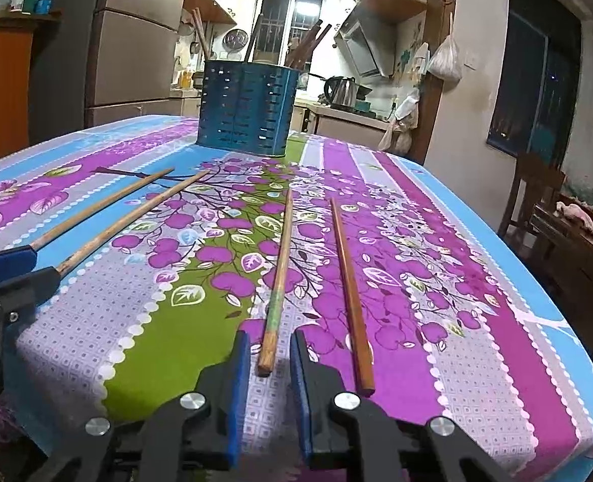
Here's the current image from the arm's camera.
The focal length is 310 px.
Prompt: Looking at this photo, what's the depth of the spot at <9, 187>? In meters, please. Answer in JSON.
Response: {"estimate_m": 0.24}

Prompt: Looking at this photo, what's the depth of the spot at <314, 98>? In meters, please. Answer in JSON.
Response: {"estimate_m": 3.38}

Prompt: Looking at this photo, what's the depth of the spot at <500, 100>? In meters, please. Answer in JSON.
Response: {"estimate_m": 1.39}

